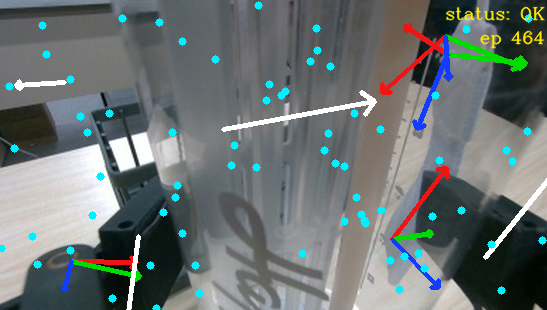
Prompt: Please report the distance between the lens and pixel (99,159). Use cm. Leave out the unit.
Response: 35.9

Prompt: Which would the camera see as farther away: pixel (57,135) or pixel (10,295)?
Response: pixel (57,135)

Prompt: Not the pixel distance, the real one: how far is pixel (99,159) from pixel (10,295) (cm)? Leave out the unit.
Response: 17.2

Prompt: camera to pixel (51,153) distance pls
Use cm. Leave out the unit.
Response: 158.2

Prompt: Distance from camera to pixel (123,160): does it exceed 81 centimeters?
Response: no

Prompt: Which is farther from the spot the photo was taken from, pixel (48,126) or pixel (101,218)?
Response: pixel (48,126)

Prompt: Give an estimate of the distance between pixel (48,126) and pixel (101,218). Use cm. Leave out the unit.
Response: 173.1

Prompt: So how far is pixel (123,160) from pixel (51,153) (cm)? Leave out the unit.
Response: 155.3

